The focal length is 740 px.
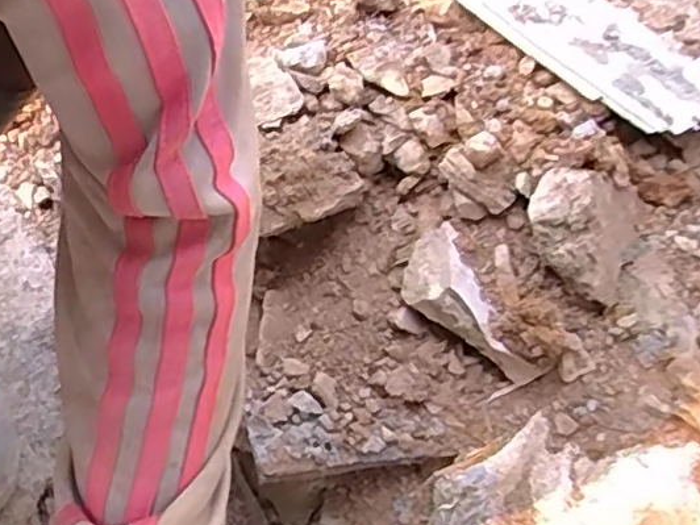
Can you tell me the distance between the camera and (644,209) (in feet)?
1.801

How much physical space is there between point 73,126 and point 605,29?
436mm

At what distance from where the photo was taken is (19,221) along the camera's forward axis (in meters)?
0.654

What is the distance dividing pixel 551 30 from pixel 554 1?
2.5cm

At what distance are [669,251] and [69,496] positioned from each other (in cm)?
42.0

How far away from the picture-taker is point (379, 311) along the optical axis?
0.563 metres

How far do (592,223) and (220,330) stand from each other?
292 millimetres

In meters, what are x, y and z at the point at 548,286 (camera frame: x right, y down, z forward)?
(0.134, 0.015, 0.548)

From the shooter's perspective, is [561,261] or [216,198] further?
[561,261]

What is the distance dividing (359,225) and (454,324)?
10.4 cm

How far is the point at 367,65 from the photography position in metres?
0.545

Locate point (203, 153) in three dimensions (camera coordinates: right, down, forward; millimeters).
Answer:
(-53, -39, 259)

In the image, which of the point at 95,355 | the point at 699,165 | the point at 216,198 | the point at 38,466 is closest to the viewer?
the point at 216,198

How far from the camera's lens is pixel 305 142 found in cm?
51.3

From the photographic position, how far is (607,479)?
0.513m

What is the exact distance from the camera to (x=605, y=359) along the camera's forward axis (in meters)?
0.546

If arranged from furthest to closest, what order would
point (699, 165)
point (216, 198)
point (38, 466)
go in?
point (699, 165) > point (38, 466) > point (216, 198)

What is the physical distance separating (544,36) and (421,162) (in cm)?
12.5

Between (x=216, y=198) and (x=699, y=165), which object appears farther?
(x=699, y=165)

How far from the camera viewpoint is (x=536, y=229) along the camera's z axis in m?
0.508

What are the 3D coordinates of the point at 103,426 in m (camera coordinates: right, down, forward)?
(-0.109, 0.073, 0.315)

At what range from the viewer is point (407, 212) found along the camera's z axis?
0.569 m
